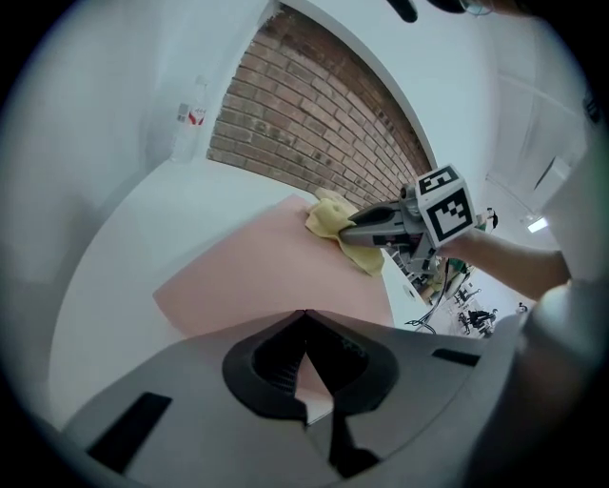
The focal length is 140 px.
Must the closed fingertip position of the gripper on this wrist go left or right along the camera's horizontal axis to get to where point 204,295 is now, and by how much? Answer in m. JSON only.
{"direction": "left", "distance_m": 0.090}

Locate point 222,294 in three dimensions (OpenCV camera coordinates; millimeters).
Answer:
(-68, 43, 110)

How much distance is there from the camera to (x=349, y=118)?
0.587 meters

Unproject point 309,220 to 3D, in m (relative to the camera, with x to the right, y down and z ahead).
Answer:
(0.013, -0.037, 0.235)

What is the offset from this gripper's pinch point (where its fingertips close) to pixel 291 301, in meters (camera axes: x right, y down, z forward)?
(-0.018, 0.002, 0.020)

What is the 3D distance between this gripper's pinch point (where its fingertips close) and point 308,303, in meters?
0.027

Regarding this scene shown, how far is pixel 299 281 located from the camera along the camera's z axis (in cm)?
14.7

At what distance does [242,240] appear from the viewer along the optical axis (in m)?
0.146

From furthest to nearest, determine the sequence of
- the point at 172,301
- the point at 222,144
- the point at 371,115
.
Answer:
the point at 371,115 > the point at 222,144 > the point at 172,301

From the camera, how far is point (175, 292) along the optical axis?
95 mm

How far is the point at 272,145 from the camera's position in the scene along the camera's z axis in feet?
1.917

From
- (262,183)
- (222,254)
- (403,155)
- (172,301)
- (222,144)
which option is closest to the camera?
(172,301)

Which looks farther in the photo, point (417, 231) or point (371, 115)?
point (371, 115)

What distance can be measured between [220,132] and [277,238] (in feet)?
2.034

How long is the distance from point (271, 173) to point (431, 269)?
2.393 feet

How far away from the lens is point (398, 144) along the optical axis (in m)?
0.775

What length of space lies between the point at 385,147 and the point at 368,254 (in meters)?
0.944

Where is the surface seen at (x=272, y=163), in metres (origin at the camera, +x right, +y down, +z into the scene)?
(-0.144, -0.388, 0.645)

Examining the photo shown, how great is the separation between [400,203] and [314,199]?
40.2cm

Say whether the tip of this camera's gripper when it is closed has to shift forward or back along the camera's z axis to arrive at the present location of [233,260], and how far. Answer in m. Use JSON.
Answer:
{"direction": "forward", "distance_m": 0.020}

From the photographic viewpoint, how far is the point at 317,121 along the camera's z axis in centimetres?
56.3

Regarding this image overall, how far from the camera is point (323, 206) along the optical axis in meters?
0.227

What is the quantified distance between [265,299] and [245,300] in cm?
1.8

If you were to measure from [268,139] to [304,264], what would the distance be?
646mm

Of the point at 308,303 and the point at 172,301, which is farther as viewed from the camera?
the point at 308,303

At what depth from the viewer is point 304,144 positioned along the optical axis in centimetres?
62.8

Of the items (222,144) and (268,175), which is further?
(268,175)
